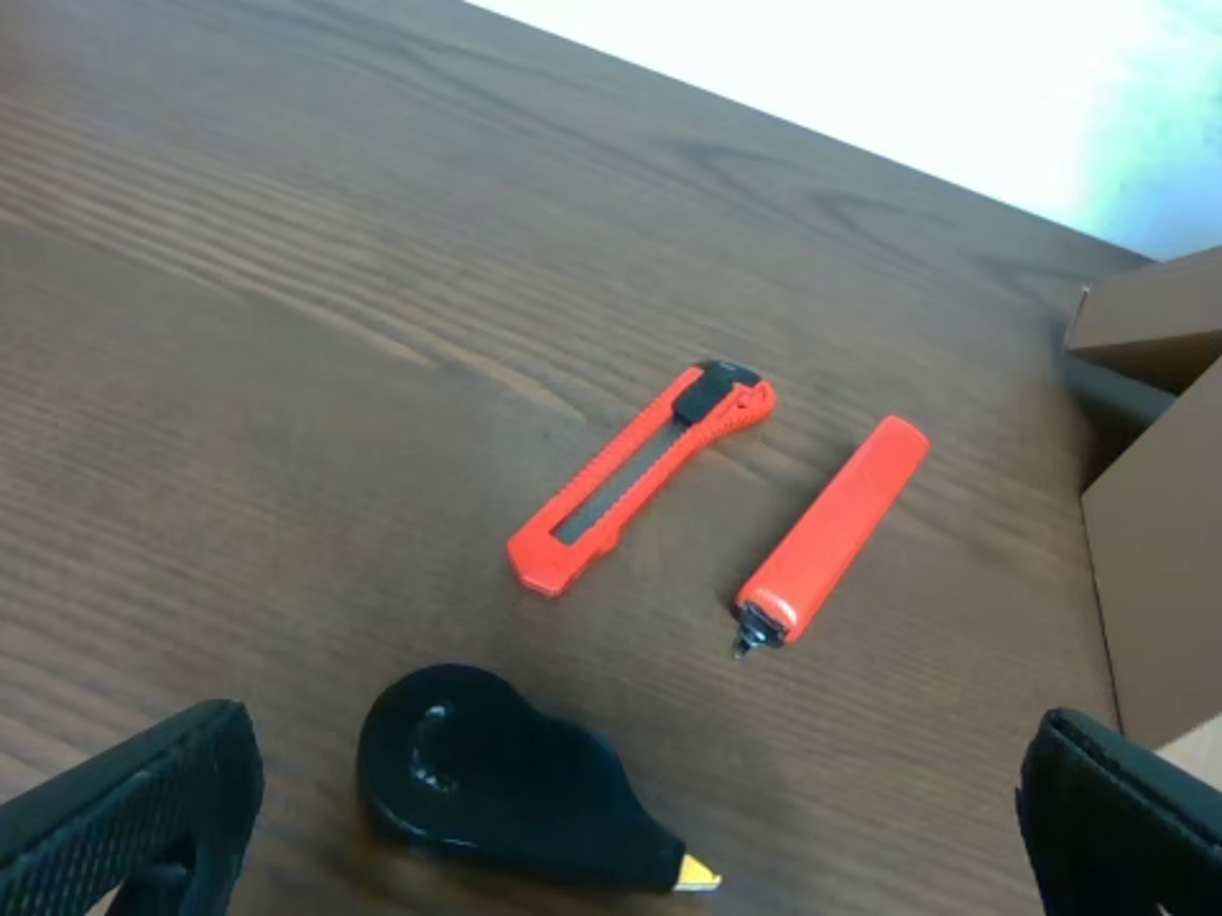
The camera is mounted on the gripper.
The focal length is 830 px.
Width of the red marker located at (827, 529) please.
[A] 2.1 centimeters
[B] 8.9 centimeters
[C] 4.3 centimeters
A
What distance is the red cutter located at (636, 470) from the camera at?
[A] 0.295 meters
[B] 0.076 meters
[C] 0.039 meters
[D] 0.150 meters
A
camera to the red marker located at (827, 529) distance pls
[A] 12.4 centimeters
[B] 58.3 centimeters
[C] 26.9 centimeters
C
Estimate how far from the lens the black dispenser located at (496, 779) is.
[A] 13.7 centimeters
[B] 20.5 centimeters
B
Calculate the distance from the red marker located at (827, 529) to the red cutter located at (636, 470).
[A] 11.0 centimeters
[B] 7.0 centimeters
B
